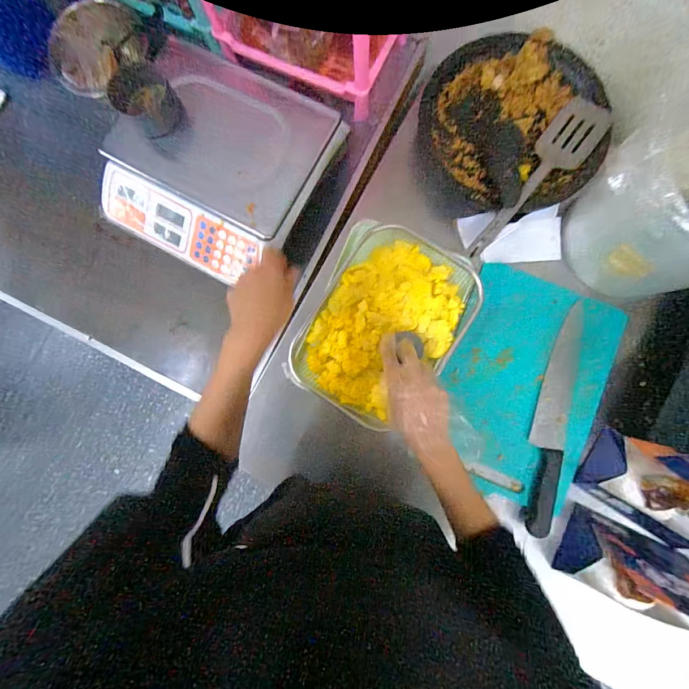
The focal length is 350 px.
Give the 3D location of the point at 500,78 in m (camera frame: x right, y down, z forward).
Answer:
(0.257, -0.439, 0.585)

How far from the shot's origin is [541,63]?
0.572 meters

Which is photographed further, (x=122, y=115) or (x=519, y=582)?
(x=122, y=115)

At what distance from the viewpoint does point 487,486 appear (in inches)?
22.24

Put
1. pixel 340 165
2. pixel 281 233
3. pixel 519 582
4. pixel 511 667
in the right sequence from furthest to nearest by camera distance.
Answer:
pixel 340 165, pixel 281 233, pixel 519 582, pixel 511 667

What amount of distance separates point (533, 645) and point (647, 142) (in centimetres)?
63.2

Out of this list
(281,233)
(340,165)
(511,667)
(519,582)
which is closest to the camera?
(511,667)

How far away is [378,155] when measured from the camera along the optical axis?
0.660m

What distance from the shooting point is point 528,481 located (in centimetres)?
55.2

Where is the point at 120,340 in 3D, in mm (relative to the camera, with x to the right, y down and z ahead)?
(-453, -9, 719)

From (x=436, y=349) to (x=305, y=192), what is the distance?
1.065 feet

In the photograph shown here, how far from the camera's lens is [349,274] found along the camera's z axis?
0.547m

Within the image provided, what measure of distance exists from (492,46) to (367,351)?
538mm

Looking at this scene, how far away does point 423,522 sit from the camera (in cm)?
42.4

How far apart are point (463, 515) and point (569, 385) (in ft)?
0.988

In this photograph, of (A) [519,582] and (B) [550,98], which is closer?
(A) [519,582]

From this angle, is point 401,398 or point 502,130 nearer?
point 401,398

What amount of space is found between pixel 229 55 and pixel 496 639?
0.922 metres

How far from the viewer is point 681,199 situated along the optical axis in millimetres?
481

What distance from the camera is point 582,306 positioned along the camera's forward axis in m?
0.567

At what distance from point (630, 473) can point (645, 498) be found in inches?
1.42

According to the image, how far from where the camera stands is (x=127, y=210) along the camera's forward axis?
600mm

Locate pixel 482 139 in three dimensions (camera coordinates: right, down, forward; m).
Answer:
(0.230, -0.342, 0.592)
